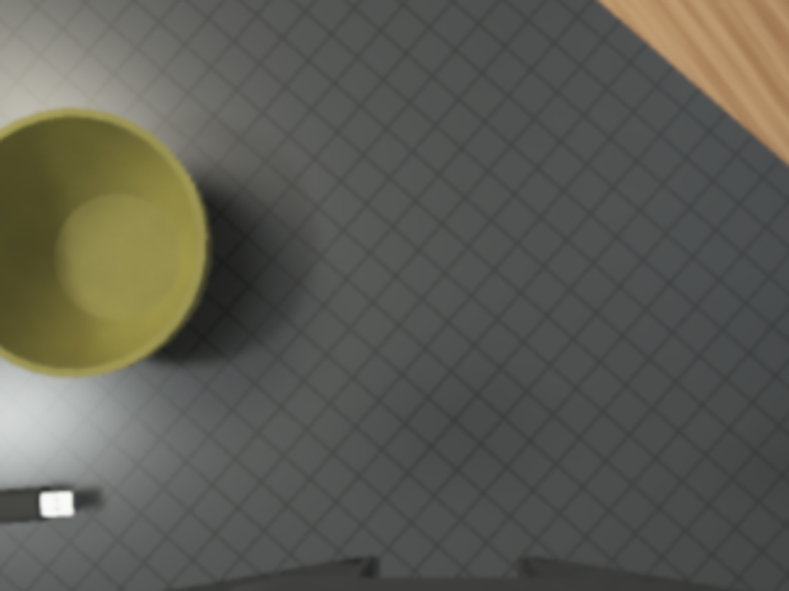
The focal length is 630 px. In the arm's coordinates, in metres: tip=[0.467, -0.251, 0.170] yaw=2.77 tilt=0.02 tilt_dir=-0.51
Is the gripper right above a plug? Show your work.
Plug: pixel (15, 506)
Where the gripper would land: (449, 482)
Gap right in the picture ≈ -0.167 m
Gap up in the picture ≈ -0.008 m
Picture right, in the arm's axes = (cos(yaw), sin(yaw)) = (cos(2.77), sin(2.77)) = (-0.932, 0.363)
Picture up, in the arm's axes = (-sin(yaw), cos(yaw)) = (-0.363, -0.932)
Move = gap right × picture right + gap up × picture up = -0.167 × (-0.932, 0.363) + (-0.008) × (-0.363, -0.932) = (0.159, -0.053) m
Goal = tip + move = (0.467, -0.251) + (0.159, -0.053) = (0.626, -0.304) m
Length of the move = √(0.159² + (-0.053)²) = 0.168 m
Lined up (within 0.02 m)? 0.168 ≥ 0.02, so no
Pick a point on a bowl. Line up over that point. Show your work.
Bowl: pixel (74, 242)
Where the gripper would land: (449, 482)
Gap right in the picture ≈ -0.150 m
Gap up in the picture ≈ 0.095 m
Picture right, in the arm's axes = (cos(yaw), sin(yaw)) = (cos(2.77), sin(2.77)) = (-0.932, 0.363)
Picture up, in the arm's axes = (-sin(yaw), cos(yaw)) = (-0.363, -0.932)
Move = gap right × picture right + gap up × picture up = -0.150 × (-0.932, 0.363) + 0.095 × (-0.363, -0.932) = (0.105, -0.143) m
Goal = tip + move = (0.467, -0.251) + (0.105, -0.143) = (0.572, -0.394) m
Length of the move = √(0.105² + (-0.143)²) = 0.177 m
Lined up before moving (within 0.02 m)? 0.177 ≥ 0.02, so no
